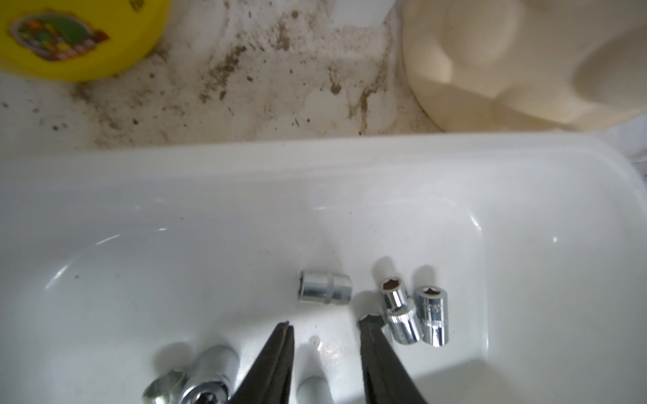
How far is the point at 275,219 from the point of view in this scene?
0.108m

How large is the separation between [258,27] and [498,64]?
90mm

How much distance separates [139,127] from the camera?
8.7cm

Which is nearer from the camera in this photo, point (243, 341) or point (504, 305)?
point (243, 341)

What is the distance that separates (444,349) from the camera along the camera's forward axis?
13.8 cm

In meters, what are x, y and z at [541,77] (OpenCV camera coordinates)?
(0.063, -0.036, 0.067)

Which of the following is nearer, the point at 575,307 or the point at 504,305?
the point at 575,307

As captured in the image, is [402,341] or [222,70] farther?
[402,341]

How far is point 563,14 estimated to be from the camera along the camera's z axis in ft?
0.178

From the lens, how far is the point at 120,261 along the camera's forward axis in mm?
95

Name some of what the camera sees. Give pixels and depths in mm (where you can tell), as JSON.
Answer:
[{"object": "short socket", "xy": [324, 287], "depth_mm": 116}, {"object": "storage box", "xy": [315, 154]}, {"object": "yellow container", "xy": [69, 37], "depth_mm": 58}, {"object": "cream pot", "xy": [491, 69], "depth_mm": 74}]

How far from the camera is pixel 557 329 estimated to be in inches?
4.35

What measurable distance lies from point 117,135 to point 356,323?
0.132 meters

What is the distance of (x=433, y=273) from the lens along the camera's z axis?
0.132 meters

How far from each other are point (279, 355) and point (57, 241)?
97mm

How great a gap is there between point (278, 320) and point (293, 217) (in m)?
0.049

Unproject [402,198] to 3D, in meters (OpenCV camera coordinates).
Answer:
(0.041, -0.004, 0.121)

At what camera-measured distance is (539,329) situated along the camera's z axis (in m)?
0.119
